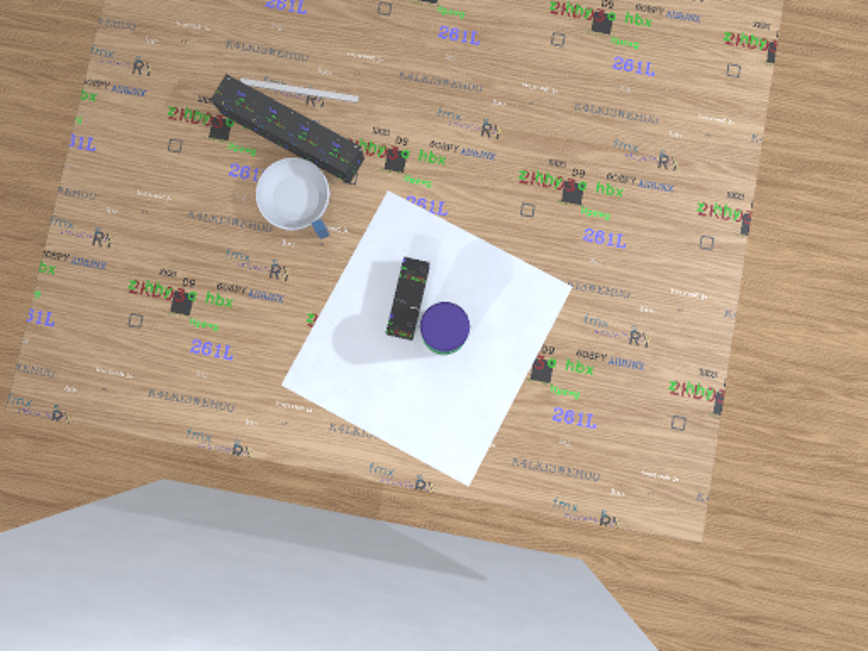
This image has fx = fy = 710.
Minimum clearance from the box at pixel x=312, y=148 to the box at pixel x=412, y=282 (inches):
6.2
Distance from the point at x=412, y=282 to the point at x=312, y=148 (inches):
10.3
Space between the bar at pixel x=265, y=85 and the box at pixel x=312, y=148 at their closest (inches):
0.4
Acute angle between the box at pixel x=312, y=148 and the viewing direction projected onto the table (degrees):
58
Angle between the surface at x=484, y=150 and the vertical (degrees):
90
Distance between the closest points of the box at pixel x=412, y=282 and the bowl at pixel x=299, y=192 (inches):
5.8
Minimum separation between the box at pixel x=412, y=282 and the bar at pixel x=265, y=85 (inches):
11.0
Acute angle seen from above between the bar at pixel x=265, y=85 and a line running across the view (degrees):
9
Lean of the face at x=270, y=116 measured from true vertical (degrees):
90
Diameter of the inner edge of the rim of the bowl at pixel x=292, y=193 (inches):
4.4
